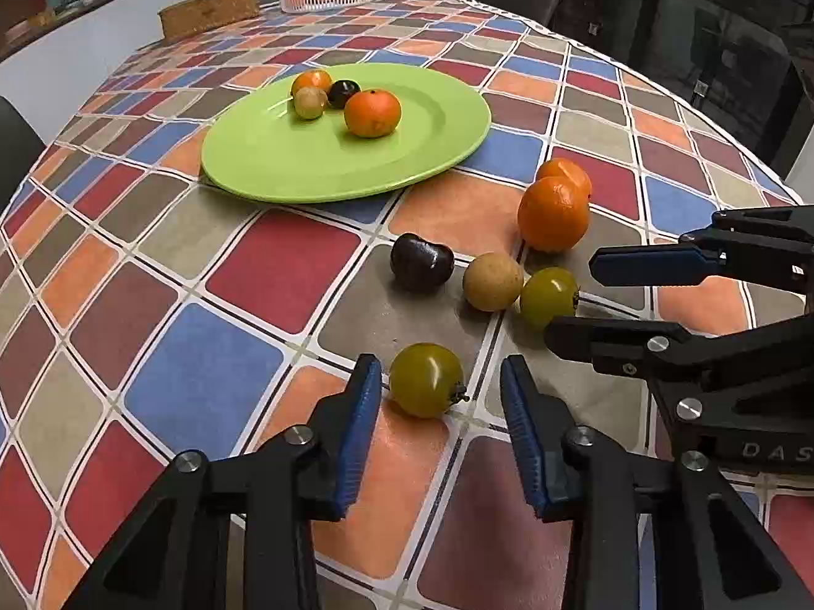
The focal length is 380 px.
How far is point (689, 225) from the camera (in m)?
0.225
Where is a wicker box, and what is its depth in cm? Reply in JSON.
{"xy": [226, 5], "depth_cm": 63.1}
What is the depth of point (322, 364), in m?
0.151
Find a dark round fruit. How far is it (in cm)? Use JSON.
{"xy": [343, 89], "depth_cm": 28.0}
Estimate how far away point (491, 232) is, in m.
0.207
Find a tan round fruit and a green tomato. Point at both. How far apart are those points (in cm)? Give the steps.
Tan round fruit: at (494, 279), depth ≈ 15.7 cm
Green tomato: at (425, 371), depth ≈ 12.8 cm
Offset across the image ≈ 4.1 cm
Depth offset = 15.7 - 12.8 = 2.9 cm
Straight-line distance = √(offset across the image² + depth offset²) = √(4.1² + 2.9²) = 5.0 cm
